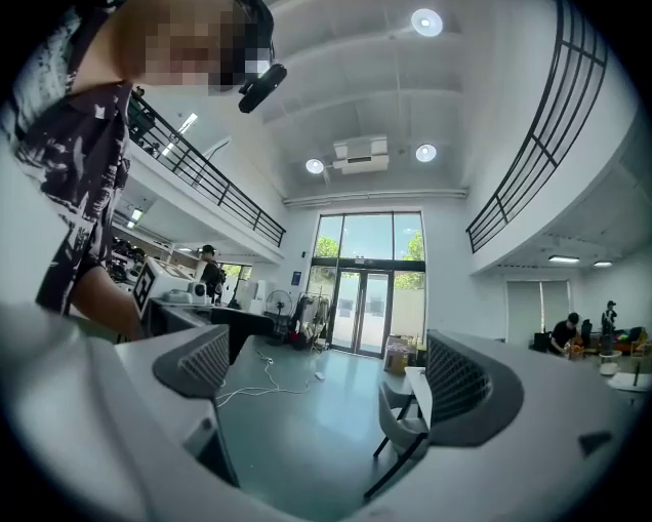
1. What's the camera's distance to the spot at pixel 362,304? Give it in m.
The spot at pixel 362,304 sits about 4.635 metres away.
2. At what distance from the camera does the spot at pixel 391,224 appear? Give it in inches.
About 201.8 inches.
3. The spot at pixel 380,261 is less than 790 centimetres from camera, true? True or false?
True.
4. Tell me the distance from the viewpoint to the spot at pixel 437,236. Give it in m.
Approximately 4.235 metres.
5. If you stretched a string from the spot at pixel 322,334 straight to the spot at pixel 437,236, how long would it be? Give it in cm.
Just about 468.7 centimetres.
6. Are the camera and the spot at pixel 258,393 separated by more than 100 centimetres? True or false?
True.
